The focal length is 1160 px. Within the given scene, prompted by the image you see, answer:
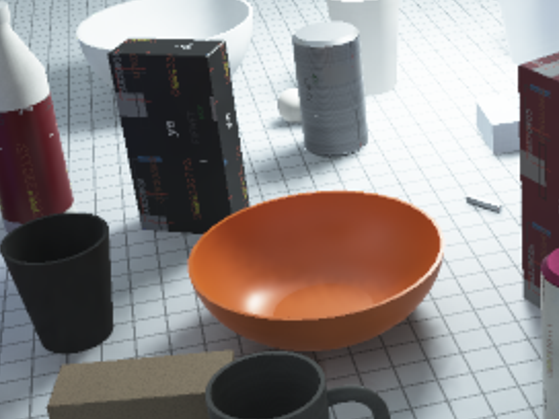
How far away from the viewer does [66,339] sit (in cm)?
89.5

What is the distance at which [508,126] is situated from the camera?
3.654 ft

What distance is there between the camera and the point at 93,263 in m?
0.872

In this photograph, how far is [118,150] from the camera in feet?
4.054

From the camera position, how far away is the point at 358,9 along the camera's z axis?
123.6cm

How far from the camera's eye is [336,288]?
3.058 feet

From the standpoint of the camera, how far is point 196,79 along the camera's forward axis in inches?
38.32

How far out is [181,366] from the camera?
0.779 m
